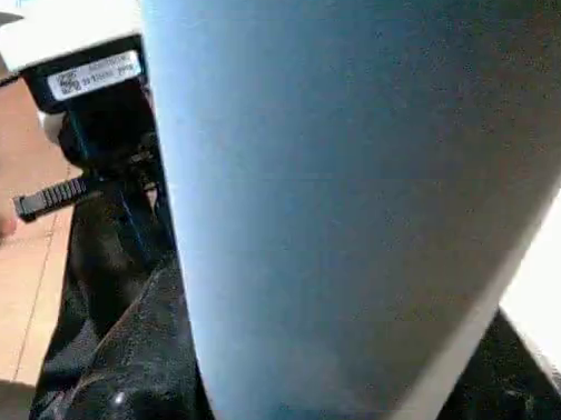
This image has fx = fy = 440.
<question>Can you tell how far the leg at pixel (356,193) is from the camera in cm?</question>
<answer>approx. 4.6 centimeters</answer>
<question>distance from camera to point (363,406) in cm?</question>
<answer>approx. 6.5 centimeters</answer>
<question>Calculate the distance from point (390,247) to the leg at pixel (356,193). (Unit: cm)</question>
<answer>approx. 0.8 centimeters</answer>
<question>Nearer to camera: point (264,335), or point (133,203)?</question>
<answer>point (264,335)</answer>
<question>How long would a straight line from point (392,381) to point (363,406) be in cm?</question>
<answer>approx. 0.6 centimeters</answer>
<question>Estimate the camera's range to point (390,247). (Unit: cm)</question>
<answer>approx. 5.0 centimeters</answer>
